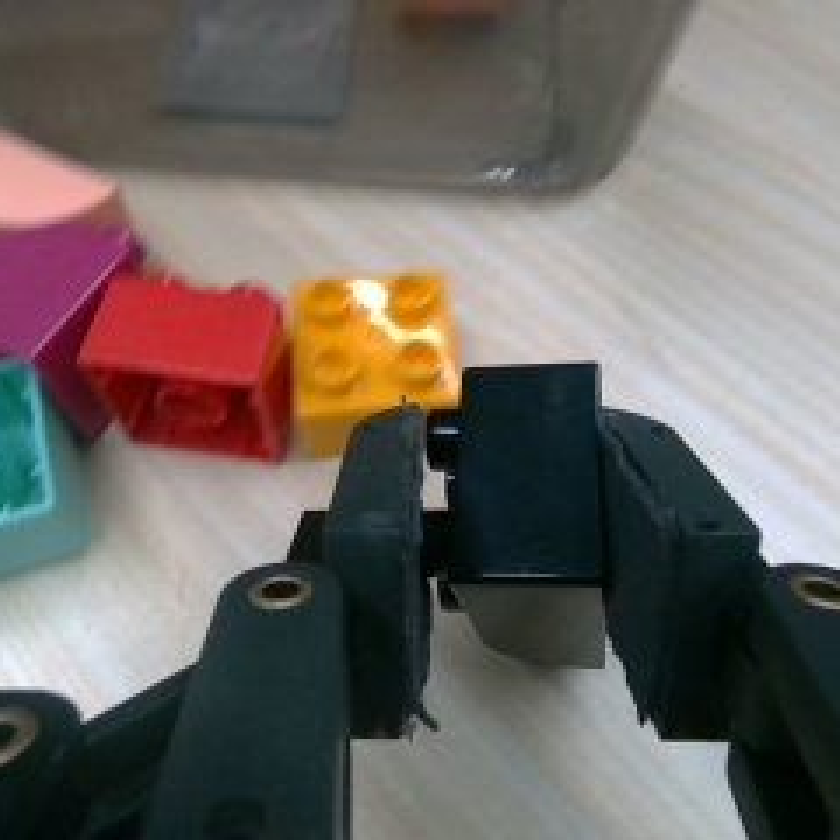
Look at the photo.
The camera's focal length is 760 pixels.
<question>In a per-half count of items, which half's total, left or right, does the red block seen at (x=187, y=351) add to?
(a) right
(b) left</question>
<answer>(b) left</answer>
<question>Hauling the red block seen at (x=187, y=351) over to the magenta block seen at (x=12, y=288), which side of the red block seen at (x=187, y=351) is the trailing side, left or right?
(a) left
(b) right</question>
<answer>(b) right</answer>
<question>Which side of the frame, right or left, is free of the magenta block seen at (x=12, y=288)?
(a) left
(b) right</question>
<answer>(b) right</answer>
